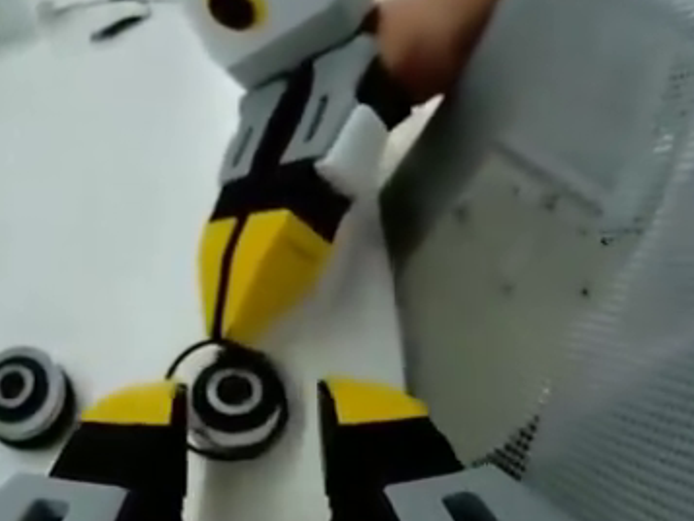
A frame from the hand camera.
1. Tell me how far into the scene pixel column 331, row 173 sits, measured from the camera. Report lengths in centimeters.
Roughly 14.5 cm.
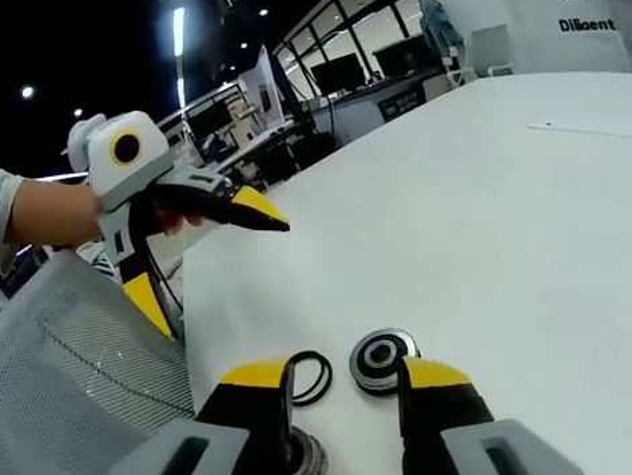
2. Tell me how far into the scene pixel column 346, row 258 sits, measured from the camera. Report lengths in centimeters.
Roughly 28.8 cm.
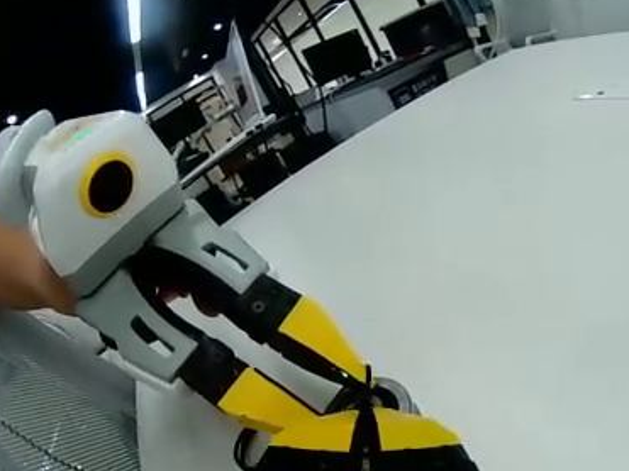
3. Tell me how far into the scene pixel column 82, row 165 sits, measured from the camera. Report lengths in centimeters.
Roughly 11.9 cm.
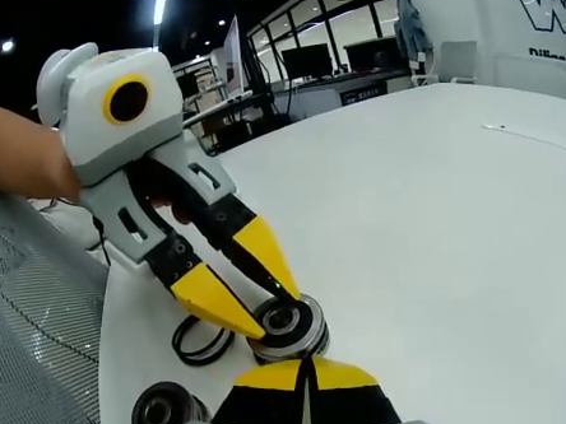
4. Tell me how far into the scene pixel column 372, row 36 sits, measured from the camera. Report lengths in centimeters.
Roughly 296.7 cm.
